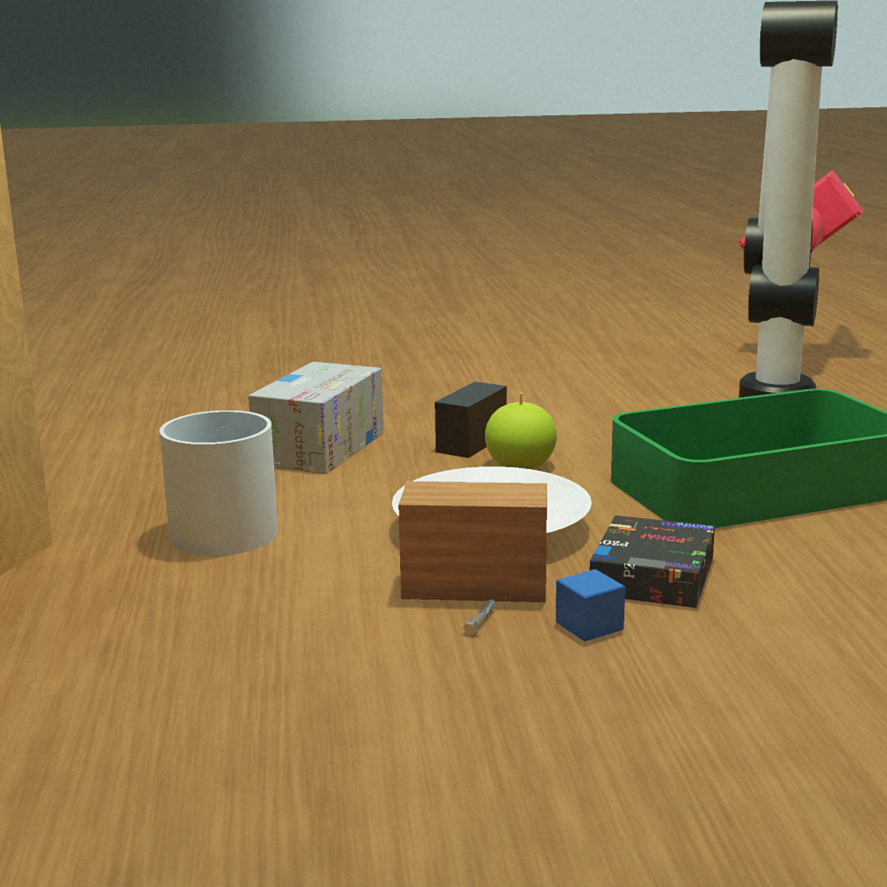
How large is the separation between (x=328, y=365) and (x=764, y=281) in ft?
1.40

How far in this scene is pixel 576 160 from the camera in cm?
357.1

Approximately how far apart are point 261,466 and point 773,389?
0.54 m

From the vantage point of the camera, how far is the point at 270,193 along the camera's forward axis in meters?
2.97

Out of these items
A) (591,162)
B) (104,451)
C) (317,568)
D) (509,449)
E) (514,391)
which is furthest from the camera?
(591,162)

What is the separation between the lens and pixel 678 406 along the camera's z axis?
108.6cm

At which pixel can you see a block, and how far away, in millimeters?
(467, 418), 1124 millimeters

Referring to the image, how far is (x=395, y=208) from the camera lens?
2707 millimetres

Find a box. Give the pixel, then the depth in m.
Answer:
(656, 559), 0.851 m

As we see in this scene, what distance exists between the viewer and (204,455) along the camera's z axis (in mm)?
909

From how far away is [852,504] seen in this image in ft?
3.31

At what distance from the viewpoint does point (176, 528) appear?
37.00 inches

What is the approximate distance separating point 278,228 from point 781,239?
1.46 m

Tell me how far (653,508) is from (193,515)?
362 millimetres

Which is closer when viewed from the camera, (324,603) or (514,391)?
(324,603)

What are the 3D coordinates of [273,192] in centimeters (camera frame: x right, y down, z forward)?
(-40.9, -60.6, 300.4)

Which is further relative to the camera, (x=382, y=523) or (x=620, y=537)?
(x=382, y=523)

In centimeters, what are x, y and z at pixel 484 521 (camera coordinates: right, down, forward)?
(2.8, 5.3, 83.5)

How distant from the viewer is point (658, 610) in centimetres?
83.5
